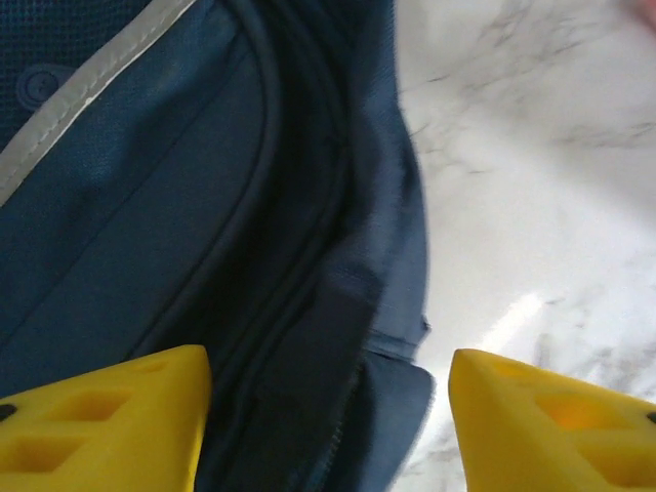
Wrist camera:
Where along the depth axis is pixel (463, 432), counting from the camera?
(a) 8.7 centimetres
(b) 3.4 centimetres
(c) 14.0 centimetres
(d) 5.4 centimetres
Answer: a
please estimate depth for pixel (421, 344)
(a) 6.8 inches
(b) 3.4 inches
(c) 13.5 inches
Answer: a
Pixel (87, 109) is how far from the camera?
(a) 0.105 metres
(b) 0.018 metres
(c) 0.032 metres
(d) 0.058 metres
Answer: a
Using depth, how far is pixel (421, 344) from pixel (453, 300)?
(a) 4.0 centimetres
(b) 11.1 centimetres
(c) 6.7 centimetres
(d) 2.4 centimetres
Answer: d
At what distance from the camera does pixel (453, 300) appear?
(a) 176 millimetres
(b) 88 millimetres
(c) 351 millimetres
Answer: a
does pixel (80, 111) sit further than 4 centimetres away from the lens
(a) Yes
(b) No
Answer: a
